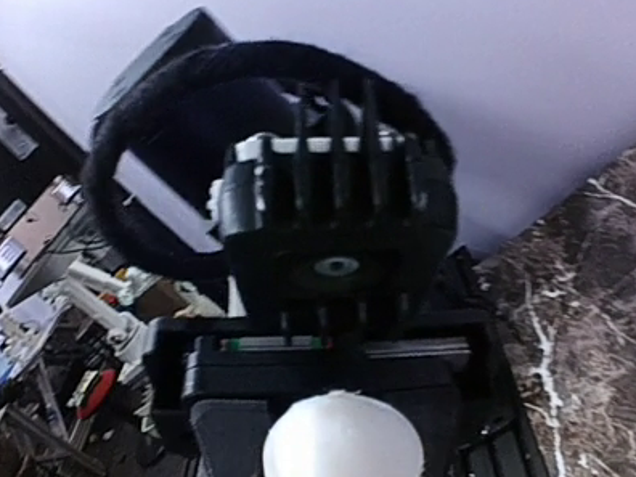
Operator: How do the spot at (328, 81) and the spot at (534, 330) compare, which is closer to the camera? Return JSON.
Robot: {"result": "spot at (328, 81)"}
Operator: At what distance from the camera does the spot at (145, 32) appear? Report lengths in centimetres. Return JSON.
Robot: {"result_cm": 59.9}
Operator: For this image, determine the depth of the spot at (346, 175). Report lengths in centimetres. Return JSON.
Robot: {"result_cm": 7.6}
